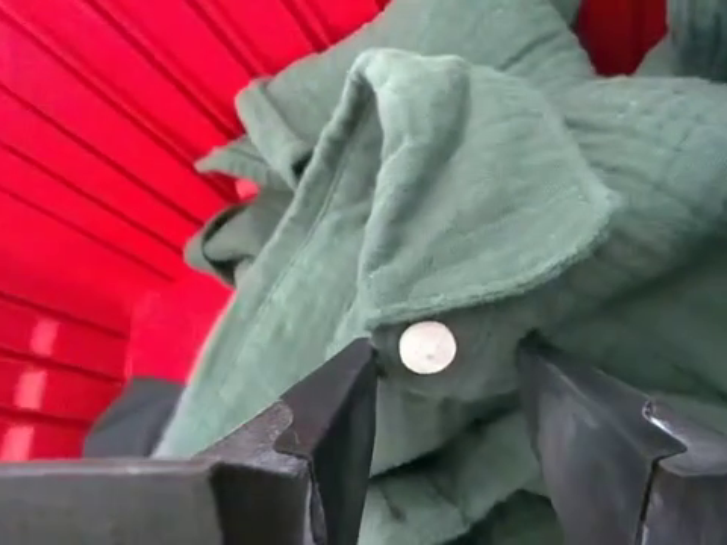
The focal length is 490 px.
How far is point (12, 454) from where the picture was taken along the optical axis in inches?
10.42

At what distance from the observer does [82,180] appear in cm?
26.1

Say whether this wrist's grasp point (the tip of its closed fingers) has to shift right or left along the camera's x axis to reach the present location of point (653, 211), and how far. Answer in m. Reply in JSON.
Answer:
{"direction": "right", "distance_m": 0.030}

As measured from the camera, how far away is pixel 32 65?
0.694ft

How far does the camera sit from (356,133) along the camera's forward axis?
123 mm

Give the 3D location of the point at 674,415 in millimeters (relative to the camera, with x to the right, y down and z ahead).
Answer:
(44, 20, 65)

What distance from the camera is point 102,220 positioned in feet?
0.94

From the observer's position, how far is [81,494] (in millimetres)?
37

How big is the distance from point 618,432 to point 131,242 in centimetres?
30.0

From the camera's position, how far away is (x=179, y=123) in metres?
0.24

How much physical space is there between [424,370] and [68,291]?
289mm

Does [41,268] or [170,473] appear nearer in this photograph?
[170,473]

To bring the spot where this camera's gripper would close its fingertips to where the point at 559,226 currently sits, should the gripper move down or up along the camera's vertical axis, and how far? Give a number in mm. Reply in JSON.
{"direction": "up", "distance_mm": 28}

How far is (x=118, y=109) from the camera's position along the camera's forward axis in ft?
0.76

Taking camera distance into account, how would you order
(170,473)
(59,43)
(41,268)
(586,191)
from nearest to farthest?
1. (170,473)
2. (586,191)
3. (59,43)
4. (41,268)

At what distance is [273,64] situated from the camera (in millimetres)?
223

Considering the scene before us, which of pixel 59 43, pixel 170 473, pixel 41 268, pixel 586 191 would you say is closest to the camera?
pixel 170 473

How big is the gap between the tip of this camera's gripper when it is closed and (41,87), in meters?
0.21

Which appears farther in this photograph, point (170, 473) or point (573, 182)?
point (573, 182)

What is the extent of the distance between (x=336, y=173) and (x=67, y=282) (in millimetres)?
252

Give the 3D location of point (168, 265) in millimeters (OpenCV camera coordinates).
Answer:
(-125, -4, 326)

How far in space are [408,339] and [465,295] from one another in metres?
0.01

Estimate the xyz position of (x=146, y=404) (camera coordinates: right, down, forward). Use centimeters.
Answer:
(-12.8, 7.8, 29.8)

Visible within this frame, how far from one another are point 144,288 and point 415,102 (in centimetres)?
29.2

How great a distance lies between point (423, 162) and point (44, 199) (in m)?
0.25

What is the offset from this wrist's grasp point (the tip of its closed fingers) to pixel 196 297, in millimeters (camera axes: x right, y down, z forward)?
(-125, -4, 216)

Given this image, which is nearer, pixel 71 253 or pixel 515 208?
pixel 515 208
